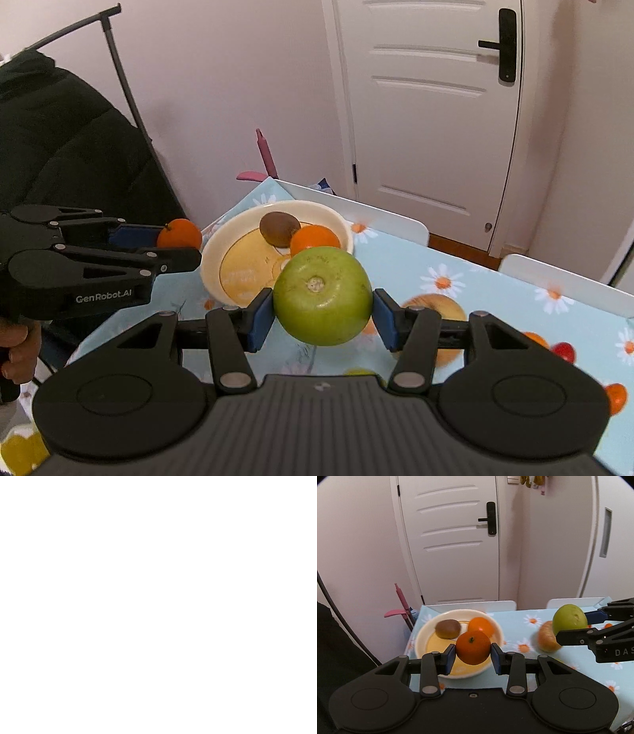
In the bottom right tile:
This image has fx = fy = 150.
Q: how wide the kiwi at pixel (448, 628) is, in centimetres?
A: Just about 6.6 centimetres.
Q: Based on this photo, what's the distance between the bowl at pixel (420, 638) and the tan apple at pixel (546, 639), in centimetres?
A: That's roughly 28.6 centimetres.
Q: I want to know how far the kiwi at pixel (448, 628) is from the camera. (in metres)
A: About 0.345 metres from the camera.
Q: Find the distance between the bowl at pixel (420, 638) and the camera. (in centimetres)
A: It's 33.4 centimetres away.
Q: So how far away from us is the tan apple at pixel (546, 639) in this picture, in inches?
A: I'd estimate 11.0 inches.
